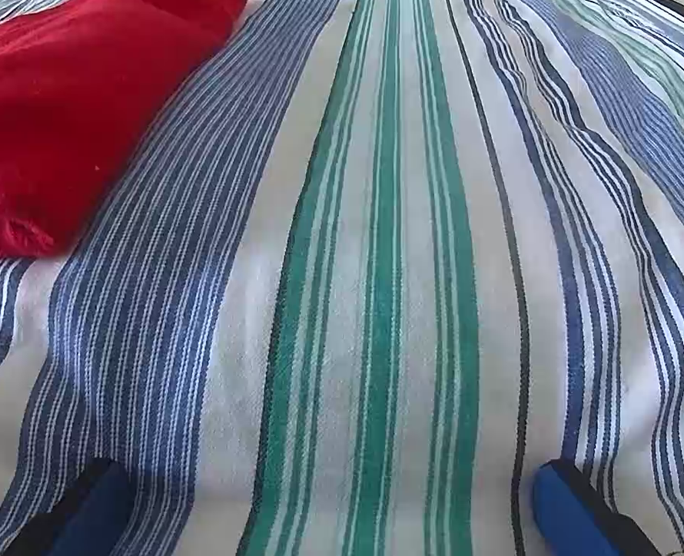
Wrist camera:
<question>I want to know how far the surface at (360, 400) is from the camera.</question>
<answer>about 0.103 meters</answer>
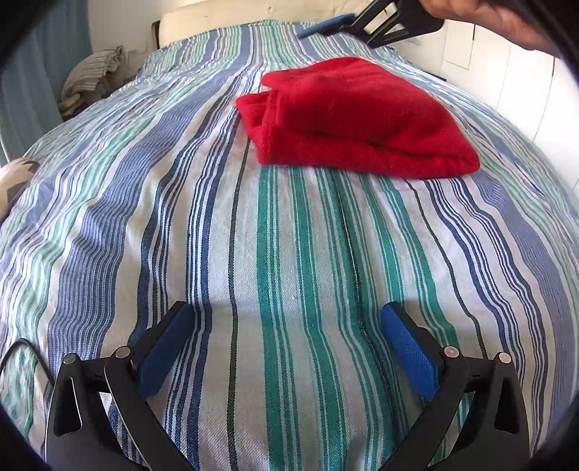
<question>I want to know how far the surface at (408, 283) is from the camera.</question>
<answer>about 0.096 meters</answer>
